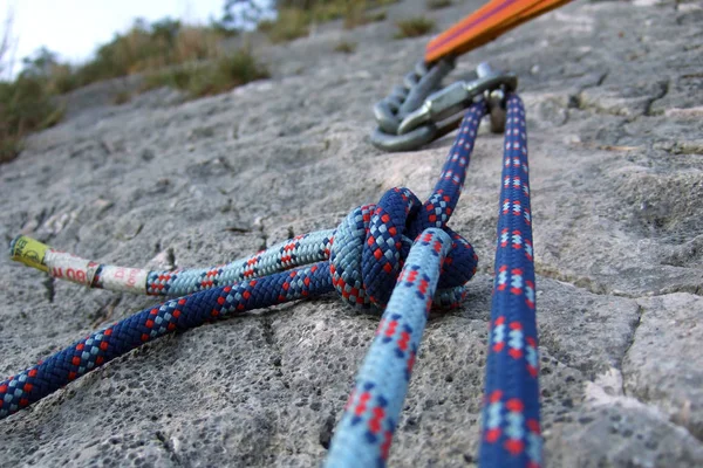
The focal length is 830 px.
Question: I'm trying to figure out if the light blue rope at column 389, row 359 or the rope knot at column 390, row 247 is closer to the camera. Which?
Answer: That would be the light blue rope.

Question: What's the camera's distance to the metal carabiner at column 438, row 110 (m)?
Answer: The depth is 0.420 m.

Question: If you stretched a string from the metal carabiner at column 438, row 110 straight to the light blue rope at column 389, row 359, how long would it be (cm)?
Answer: approx 22.5 cm

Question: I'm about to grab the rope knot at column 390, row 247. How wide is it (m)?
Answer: Something like 0.038 m.

